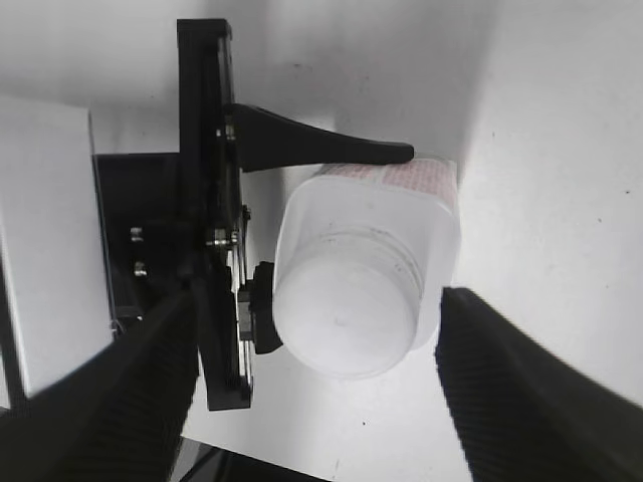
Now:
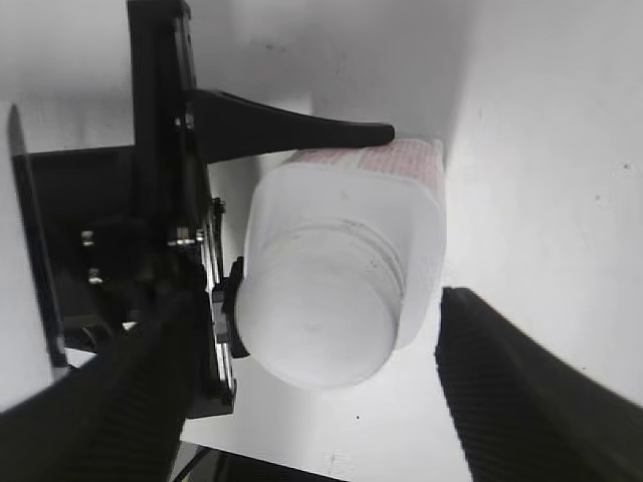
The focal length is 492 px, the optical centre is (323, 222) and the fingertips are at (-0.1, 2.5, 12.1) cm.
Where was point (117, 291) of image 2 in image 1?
[159, 285]
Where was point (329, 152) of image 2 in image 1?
[356, 167]
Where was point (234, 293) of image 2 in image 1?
[271, 289]
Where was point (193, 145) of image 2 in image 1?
[230, 155]
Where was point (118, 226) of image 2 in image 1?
[165, 224]
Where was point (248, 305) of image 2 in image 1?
[284, 300]
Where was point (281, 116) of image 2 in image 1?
[314, 132]
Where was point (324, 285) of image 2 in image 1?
[353, 284]
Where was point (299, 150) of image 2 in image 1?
[327, 164]
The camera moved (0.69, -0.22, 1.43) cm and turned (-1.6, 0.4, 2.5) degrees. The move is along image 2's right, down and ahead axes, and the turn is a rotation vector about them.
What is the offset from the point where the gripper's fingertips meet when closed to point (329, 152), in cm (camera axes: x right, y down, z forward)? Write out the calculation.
In image 1: (356, 167)
Lens distortion: small
Corrected for the turn = (356, 167) rotated by (1.6, -0.4, -2.5) degrees = (350, 152)
Parallax in x = 350 − 329 = 21 px
Pixels from centre = 350 − 323 = 27 px
Depth = (focal length × move right − pixels from centre × move ahead) ÷ parallax = (492 × 0.69 − 27 × 1.43) ÷ 21 = (339.48 − 38.61) ÷ 21 = 300.87 ÷ 21 = 14.3 cm
Right of the camera = (x − centre x) × depth ÷ focal length = (329 − 323) × 14.3 ÷ 492 = 0.2 cm
Down from the camera = (y − centre y) × depth ÷ focal length = (152 − 222) × 14.3 ÷ 492 = -2.0 cm
Offset = (right, down, depth) − fingertips = (0.2, -2.0, 14.3) − (-0.1, 2.5, 12.1) = (0.3, -4.5, 2.2) cm
Between the fingers? no
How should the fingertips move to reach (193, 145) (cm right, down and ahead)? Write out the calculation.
In image 1: (230, 155)
Lens distortion: small
Corrected for the turn = (230, 155) rotated by (1.6, -0.4, -2.5) degrees = (223, 145)
Parallax in x = 223 − 193 = 30 px
Pixels from centre = 223 − 323 = -100 px
Depth = (focal length × move right − pixels from centre × move ahead) ÷ parallax = (492 × 0.69 − (-100) × 1.43) ÷ 30 = (339.48 − (-143)) ÷ 30 = 482.48 ÷ 30 = 16.1 cm
Right of the camera = (x − centre x) × depth ÷ focal length = (193 − 323) × 16.1 ÷ 492 = -4.3 cm
Down from the camera = (y − centre y) × depth ÷ focal length = (145 − 222) × 16.1 ÷ 492 = -2.5 cm
Offset = (right, down, depth) − fingertips = (-4.3, -2.5, 16.1) − (-0.1, 2.5, 12.1) = (-4.2, -5.0, 4.0) cm
Between the fingers? no
